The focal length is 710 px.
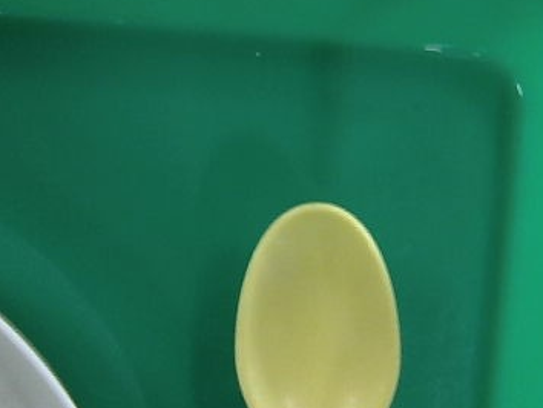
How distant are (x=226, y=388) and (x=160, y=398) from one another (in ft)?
0.051

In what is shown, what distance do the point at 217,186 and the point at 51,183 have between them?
0.125 feet

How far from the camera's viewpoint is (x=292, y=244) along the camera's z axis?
0.154 m

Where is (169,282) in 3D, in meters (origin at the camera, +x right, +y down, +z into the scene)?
(-0.024, 0.018, 0.168)

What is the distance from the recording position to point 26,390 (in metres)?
0.158

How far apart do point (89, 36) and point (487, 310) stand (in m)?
0.113

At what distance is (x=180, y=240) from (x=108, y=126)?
0.031 metres

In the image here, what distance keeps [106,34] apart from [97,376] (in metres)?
0.080

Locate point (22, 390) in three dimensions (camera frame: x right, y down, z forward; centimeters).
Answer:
(-5.4, 4.1, 15.9)

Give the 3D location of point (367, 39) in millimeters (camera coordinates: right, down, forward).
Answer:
(22, -38, 160)

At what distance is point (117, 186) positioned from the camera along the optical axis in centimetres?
16.5

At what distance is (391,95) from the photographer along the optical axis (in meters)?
0.165

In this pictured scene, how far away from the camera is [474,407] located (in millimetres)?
174

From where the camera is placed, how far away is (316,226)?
154 mm

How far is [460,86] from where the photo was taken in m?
0.165

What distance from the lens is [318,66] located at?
0.163m

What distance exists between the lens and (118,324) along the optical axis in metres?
0.169

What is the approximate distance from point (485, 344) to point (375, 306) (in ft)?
0.120
